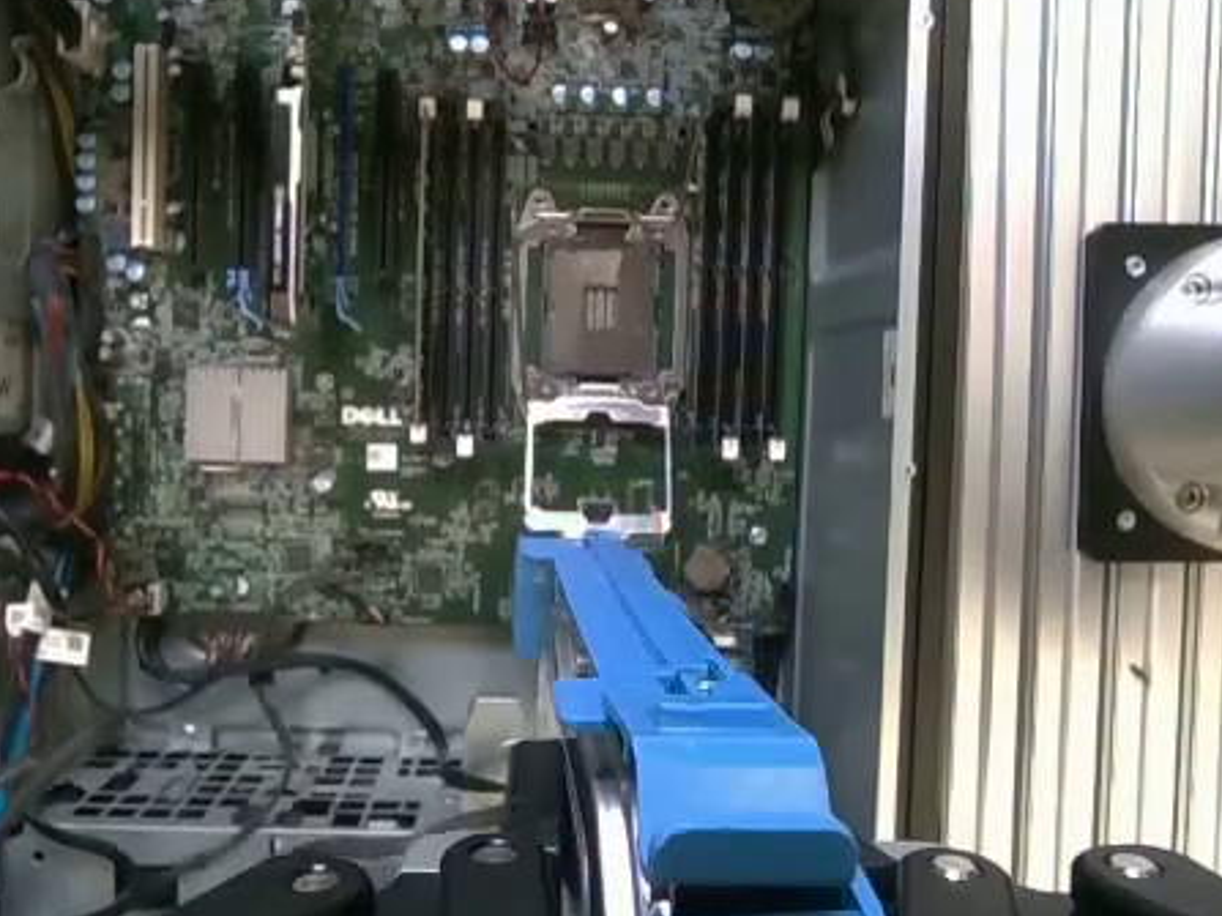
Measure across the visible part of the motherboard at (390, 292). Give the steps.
Physical size ≈ 31.0 cm
Opposite edges: (107, 292), (802, 292)
Apparent size = 802 - 107 = 695 px
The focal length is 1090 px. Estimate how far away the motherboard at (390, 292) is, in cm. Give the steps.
Depth = focal length × physical size / apparent size = 1090 × 31.0 / 695 = 48.6 cm
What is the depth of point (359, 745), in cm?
50.6
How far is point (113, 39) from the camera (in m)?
0.469
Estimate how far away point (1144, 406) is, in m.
0.499
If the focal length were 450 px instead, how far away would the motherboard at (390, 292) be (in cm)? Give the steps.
Depth = focal length × physical size / apparent size = 450 × 31.0 / 695 = 20.1 cm
